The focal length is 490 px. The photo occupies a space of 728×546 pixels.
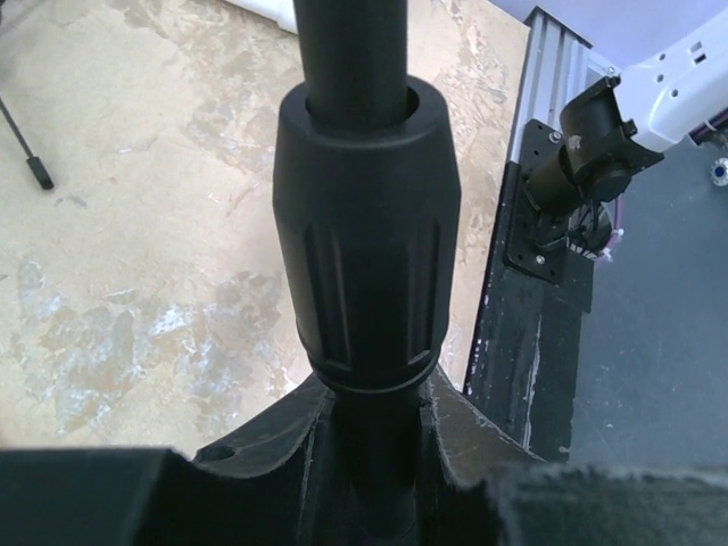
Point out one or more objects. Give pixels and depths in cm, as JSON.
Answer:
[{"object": "thick plastic collar", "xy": [366, 228], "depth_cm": 6.1}]

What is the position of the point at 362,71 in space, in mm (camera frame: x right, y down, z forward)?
(0, -21, 52)

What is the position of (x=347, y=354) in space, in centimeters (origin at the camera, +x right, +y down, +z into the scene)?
(-0.2, 1.3, 7.7)

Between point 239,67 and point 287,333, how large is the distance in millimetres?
249

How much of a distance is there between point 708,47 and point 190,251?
0.409 meters

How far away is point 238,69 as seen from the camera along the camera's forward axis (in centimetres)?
45.4

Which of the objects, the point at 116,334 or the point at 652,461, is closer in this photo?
the point at 116,334

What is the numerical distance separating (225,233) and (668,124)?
1.177 ft

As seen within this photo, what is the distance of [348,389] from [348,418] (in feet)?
0.046

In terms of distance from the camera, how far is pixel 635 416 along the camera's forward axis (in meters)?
0.468

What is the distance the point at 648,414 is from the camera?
47.5cm

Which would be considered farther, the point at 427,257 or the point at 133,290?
the point at 133,290

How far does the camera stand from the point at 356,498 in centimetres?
11.0

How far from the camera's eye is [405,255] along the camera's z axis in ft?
0.210

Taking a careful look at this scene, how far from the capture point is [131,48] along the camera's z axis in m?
0.425

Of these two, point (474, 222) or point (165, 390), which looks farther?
point (474, 222)

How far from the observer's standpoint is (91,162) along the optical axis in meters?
0.382

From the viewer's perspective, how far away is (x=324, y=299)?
0.232 feet
